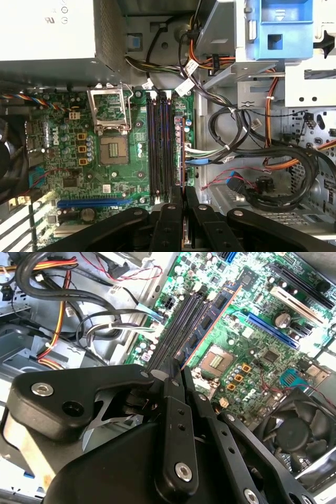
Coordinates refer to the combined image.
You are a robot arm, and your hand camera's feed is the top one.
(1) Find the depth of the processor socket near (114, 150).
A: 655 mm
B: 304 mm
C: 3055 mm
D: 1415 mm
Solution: B
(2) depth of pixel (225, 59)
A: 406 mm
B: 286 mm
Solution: B
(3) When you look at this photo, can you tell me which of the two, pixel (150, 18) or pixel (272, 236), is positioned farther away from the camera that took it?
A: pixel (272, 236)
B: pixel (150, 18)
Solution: B
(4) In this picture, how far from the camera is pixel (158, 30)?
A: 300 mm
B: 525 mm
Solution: A
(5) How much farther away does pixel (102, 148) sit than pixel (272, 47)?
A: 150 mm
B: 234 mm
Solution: A
